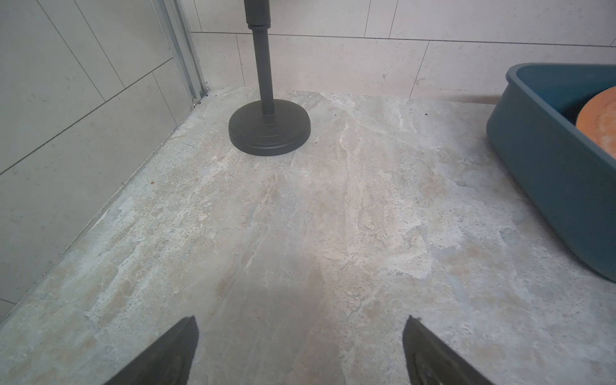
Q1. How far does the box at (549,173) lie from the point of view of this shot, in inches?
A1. Roughly 7.3 inches.

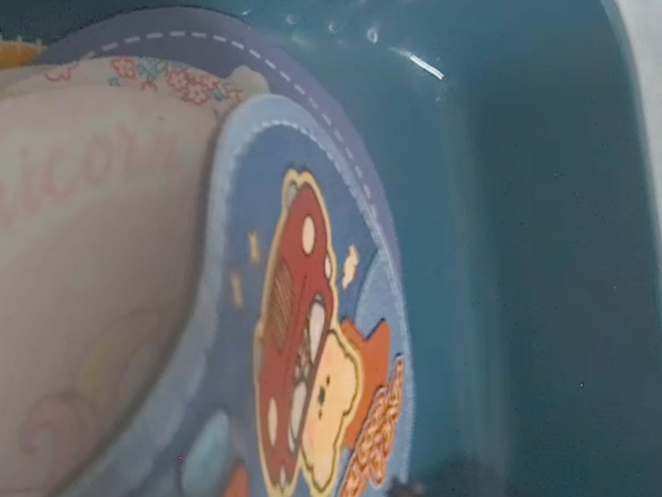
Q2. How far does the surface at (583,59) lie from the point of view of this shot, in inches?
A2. Roughly 8.9 inches.

